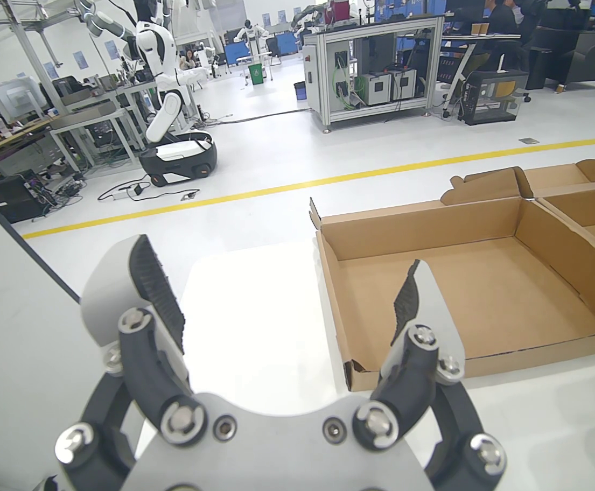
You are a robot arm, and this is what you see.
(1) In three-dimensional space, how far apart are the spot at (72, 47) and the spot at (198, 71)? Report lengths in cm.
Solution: roughly 334 cm
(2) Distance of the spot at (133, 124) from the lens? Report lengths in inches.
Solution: It's 120 in away.
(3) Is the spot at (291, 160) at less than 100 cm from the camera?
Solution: no
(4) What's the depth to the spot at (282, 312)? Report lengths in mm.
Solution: I'd estimate 373 mm.
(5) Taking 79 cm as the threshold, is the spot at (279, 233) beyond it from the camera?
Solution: yes
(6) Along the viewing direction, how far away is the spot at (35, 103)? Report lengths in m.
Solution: Maybe 2.79 m.
